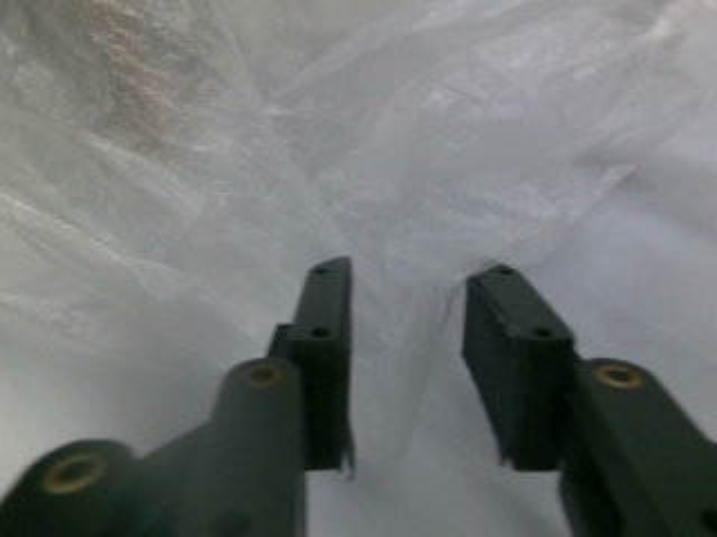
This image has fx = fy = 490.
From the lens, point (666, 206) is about 140 mm away.
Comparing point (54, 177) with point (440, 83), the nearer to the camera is point (440, 83).
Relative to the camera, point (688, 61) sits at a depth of 164 mm.
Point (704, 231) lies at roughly 133 mm from the camera.
